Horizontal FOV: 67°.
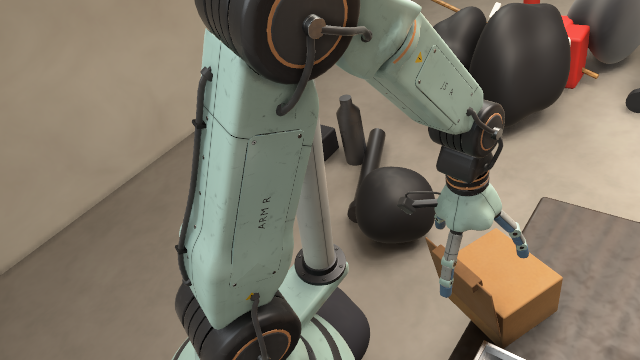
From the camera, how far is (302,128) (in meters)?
0.423

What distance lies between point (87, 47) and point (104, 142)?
20.43 inches

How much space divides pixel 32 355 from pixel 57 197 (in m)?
0.875

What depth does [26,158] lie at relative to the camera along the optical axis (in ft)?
7.970

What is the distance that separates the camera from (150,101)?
113.66 inches

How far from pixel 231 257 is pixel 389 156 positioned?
2170 mm

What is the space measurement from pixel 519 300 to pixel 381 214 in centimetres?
106.0

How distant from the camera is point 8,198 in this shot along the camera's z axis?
95.00 inches

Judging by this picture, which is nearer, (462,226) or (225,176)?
(225,176)

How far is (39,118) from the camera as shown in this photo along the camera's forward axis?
2.427 m

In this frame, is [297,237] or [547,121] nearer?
[297,237]

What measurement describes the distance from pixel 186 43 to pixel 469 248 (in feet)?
8.221

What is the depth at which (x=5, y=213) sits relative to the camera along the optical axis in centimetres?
242.1

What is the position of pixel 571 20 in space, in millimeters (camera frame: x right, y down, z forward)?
(1382, -876, 2681)

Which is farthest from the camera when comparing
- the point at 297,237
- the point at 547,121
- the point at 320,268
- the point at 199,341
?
the point at 547,121

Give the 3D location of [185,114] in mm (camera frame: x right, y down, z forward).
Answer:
(-857, -417, 3108)

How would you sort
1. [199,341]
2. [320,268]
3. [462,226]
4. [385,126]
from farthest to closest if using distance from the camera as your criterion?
[385,126] > [320,268] > [462,226] > [199,341]

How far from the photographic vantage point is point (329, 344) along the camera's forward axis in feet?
2.563

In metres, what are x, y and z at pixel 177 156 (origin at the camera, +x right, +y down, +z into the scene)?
(-0.877, -0.145, 3.004)

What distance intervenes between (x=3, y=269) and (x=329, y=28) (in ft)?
8.988

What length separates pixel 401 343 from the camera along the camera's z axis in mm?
1741

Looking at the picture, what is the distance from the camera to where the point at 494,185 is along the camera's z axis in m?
2.252

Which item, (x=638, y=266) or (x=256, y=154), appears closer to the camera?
(x=256, y=154)
